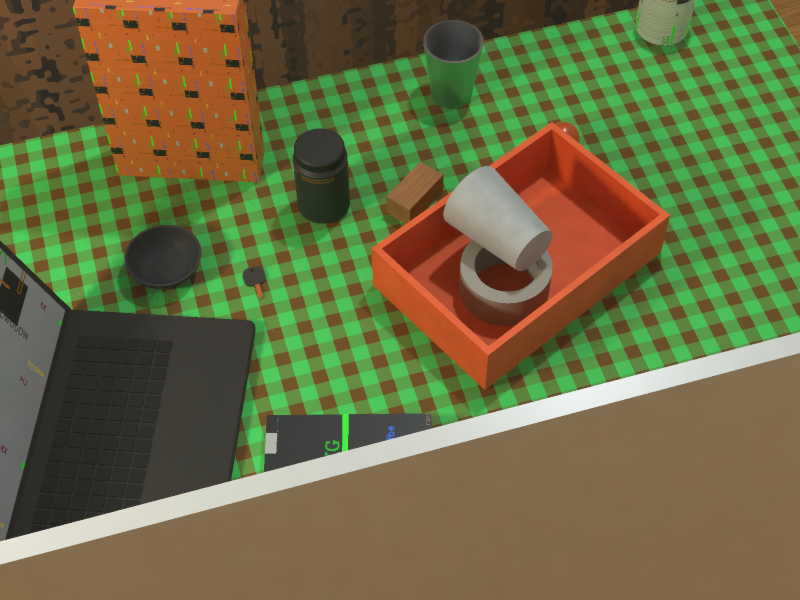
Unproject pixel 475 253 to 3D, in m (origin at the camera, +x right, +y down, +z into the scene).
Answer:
(0.090, -0.056, 1.646)

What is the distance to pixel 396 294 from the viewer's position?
1.641 m

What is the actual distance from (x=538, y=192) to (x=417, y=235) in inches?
7.66

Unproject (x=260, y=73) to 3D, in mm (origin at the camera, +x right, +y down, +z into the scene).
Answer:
(-225, -365, 2213)

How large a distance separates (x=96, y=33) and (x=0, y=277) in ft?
0.982

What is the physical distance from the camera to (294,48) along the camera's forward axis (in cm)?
219.1

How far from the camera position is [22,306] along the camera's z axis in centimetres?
156.3

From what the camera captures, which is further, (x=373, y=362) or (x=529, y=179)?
(x=529, y=179)

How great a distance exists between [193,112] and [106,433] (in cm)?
40.6

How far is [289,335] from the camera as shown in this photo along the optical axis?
164.1 centimetres

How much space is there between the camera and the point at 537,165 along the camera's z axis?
1764 millimetres

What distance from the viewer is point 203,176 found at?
5.818 ft

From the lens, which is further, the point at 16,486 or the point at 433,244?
the point at 433,244

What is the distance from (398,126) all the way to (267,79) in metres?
0.469

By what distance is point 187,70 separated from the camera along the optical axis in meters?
1.614

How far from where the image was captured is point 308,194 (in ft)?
5.537

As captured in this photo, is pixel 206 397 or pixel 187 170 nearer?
pixel 206 397
